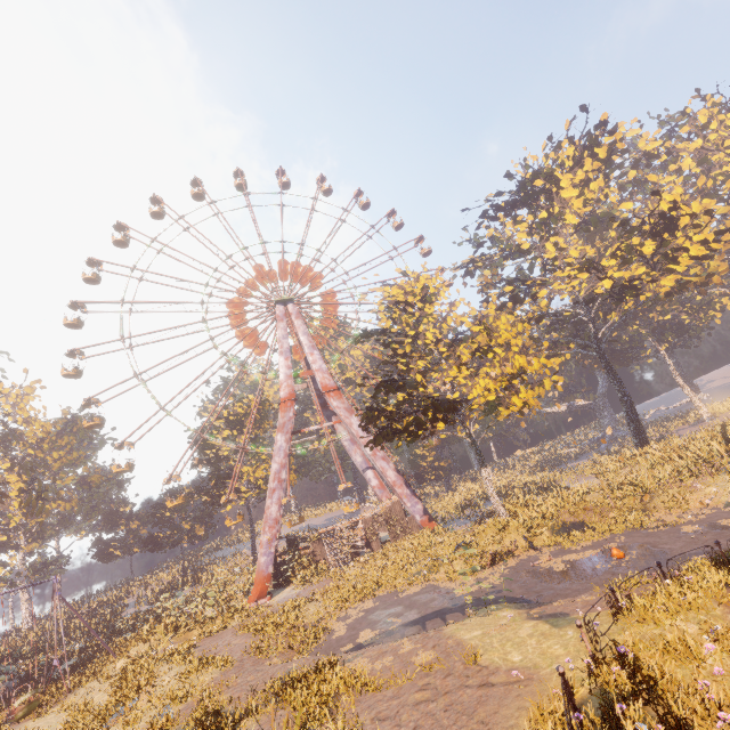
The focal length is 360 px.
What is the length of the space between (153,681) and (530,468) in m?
52.2

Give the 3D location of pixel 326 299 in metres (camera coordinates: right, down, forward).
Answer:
(-4.51, -7.74, 43.09)

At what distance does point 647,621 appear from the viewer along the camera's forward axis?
29.9ft

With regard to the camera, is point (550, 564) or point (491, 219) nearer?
point (550, 564)

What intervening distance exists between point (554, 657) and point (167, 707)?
45.0 feet

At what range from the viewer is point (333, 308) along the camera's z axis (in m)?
42.8

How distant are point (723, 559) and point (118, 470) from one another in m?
39.7

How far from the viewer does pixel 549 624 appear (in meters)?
11.1

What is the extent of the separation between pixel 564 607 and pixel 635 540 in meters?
7.66

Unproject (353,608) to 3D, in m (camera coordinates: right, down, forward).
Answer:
(-0.68, 13.73, 20.58)

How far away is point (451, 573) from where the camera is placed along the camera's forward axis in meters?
20.4

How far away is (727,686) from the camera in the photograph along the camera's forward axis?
6895mm

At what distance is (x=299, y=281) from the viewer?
4319cm

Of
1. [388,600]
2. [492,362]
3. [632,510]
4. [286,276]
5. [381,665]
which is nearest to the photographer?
[381,665]

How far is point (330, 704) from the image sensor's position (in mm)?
10125

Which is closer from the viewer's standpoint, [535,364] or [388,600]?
[388,600]

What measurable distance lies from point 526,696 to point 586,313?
35.1 meters

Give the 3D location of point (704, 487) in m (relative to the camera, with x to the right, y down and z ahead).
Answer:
(18.71, 6.76, 20.12)

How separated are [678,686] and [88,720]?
2019 centimetres

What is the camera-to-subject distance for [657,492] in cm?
2114

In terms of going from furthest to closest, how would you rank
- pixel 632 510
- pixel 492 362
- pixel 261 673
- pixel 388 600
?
pixel 492 362, pixel 632 510, pixel 388 600, pixel 261 673

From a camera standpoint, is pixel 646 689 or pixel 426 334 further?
pixel 426 334

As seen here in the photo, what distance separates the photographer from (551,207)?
34.3 metres
